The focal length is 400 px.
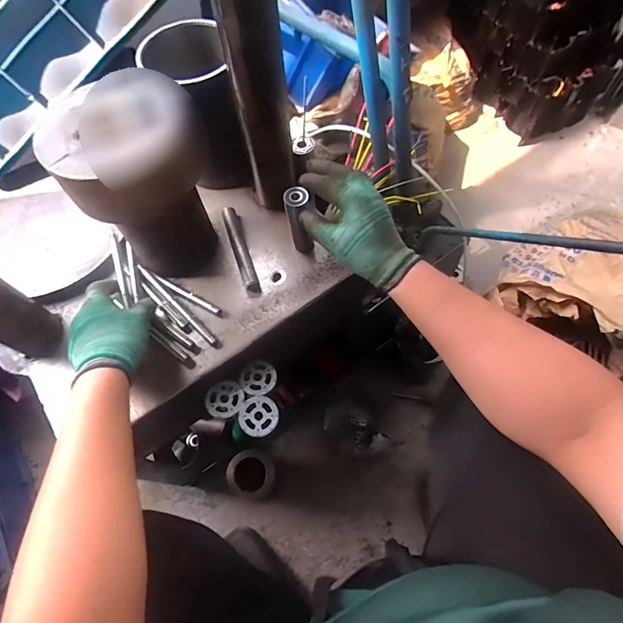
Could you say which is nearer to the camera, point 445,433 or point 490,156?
point 445,433

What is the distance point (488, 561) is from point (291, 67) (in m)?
0.848

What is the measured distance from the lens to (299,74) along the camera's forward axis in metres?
0.766

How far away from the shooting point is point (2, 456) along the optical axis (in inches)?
32.32

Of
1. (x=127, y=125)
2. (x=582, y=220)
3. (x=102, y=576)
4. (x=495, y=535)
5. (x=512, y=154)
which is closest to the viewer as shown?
(x=102, y=576)

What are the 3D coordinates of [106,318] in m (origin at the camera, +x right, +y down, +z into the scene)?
(-0.233, 0.008, 0.460)

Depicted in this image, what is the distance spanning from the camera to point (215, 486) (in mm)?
876

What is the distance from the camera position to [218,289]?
57.8 centimetres

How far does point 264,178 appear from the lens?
0.584 m

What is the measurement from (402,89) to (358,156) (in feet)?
0.622

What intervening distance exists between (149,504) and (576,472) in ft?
2.648

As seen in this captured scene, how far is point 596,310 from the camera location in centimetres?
74.8

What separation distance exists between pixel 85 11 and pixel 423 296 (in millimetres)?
603

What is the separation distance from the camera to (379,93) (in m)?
0.577

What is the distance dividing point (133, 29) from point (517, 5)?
3.527ft

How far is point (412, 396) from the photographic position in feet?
2.966

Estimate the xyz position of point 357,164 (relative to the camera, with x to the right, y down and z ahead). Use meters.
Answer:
(0.081, -0.259, 0.715)

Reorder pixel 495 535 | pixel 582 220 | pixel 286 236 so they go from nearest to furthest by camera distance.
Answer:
pixel 495 535
pixel 286 236
pixel 582 220

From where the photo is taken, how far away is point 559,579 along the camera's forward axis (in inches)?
17.24

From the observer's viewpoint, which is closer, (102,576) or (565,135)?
(102,576)

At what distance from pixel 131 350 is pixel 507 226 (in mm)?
1089

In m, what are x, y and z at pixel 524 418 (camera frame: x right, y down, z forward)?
(0.213, 0.107, 0.403)
